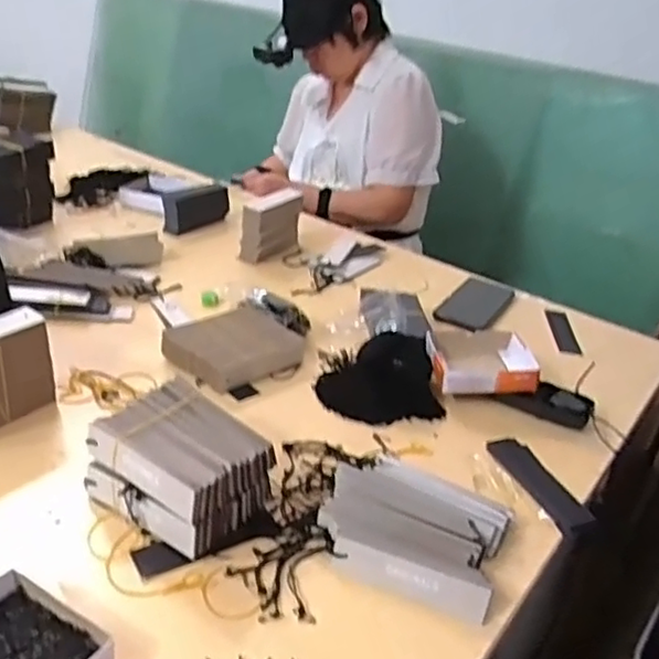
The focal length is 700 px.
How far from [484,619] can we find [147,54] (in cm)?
238.7

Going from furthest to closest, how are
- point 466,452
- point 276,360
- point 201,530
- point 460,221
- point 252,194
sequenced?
point 460,221 > point 252,194 > point 276,360 > point 466,452 > point 201,530

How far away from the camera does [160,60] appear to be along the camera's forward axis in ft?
8.213

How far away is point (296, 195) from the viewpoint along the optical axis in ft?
3.775

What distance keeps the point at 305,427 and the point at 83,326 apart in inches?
12.80

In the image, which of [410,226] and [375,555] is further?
[410,226]

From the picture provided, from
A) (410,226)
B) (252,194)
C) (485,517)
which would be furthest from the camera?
(410,226)

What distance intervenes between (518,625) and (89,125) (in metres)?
2.149

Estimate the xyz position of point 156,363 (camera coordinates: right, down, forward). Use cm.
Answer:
(-20.2, 4.0, 80.6)

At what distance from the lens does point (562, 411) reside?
778 millimetres

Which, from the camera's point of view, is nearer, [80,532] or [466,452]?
[80,532]

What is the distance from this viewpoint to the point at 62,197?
1201 mm

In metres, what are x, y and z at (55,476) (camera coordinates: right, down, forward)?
(-0.248, 0.133, 0.622)

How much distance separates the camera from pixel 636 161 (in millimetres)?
1722

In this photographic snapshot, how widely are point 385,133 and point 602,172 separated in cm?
75.0

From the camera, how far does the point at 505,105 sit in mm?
1938

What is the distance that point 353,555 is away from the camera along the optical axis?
0.561 metres

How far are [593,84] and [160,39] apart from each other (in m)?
1.486

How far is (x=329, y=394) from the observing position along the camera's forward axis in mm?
781

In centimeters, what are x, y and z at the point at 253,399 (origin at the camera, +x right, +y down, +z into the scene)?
(-8.5, 7.7, 77.1)

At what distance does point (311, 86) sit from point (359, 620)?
1274 millimetres

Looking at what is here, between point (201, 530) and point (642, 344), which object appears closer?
point (201, 530)

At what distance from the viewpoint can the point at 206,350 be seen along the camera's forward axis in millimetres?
765
